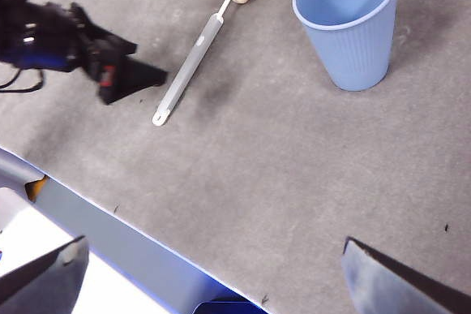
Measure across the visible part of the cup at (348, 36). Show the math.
Actual span ≈ 7.2 cm
Edge pixels: (308, 36), (392, 36)
Apparent span = 392 − 308 = 84 px
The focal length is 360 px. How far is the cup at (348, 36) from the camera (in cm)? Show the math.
Depth = focal length × actual span / apparent span = 360 × 7.2 / 84 = 30.9 cm
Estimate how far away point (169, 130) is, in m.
0.466
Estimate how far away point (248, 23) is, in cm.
47.5
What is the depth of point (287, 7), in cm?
45.7
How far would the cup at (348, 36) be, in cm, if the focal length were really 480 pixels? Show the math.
Depth = focal length × actual span / apparent span = 480 × 7.2 / 84 = 41.1 cm
